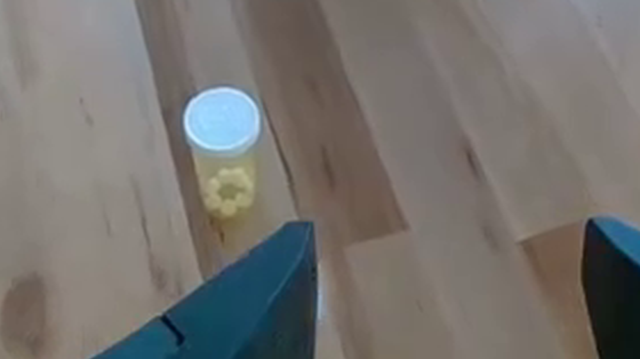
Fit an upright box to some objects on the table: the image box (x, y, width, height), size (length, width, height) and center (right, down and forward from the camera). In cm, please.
- clear bottle with white lid: [183, 87, 80, 133]; [2.6, 2.4, 6.1]; [-3.6, -0.7, 29.5] cm

